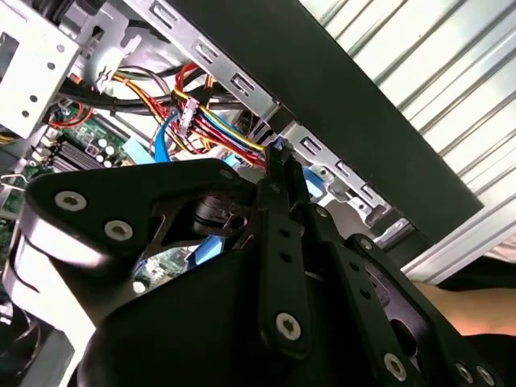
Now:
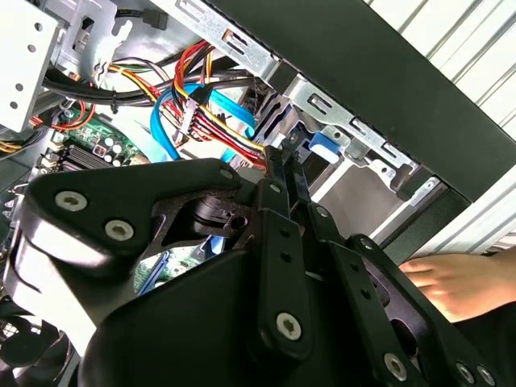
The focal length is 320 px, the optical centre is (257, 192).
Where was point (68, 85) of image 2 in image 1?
[71, 88]
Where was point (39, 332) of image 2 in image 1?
[8, 322]
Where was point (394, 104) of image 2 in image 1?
[376, 154]
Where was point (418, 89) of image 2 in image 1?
[398, 143]
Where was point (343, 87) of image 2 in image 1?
[332, 135]
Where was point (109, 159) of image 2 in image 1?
[100, 159]
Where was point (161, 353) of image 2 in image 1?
on the gripper
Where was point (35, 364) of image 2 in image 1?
[2, 355]
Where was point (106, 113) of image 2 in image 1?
[103, 114]
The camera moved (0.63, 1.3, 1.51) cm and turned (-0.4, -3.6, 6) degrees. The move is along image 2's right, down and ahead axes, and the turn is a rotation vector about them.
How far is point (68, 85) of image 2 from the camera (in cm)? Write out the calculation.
In image 1: (71, 88)
Lens distortion: small
Without the rotation = (71, 88) rotated by (0.4, 3.6, -6) degrees = (87, 108)
Parallax in y = 108 - 85 = 23 px
Pixels from centre = 108 - 192 = -84 px
Depth = (focal length * move down - pixels from centre * move ahead) / parallax = (320 * 1.3 - (-84) * 1.51) / 23 = (416 - (-126.84)) / 23 = 542.84 / 23 = 23.6 cm
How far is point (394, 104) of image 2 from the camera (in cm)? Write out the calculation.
In image 1: (376, 154)
Lens distortion: small
Without the rotation = (376, 154) rotated by (0.4, 3.6, -6) degrees = (395, 137)
Parallax in y = 137 - 104 = 33 px
Pixels from centre = 137 - 192 = -55 px
Depth = (focal length * move down - pixels from centre * move ahead) / parallax = (320 * 1.3 - (-55) * 1.51) / 33 = (416 - (-83.05)) / 33 = 499.05 / 33 = 15.1 cm
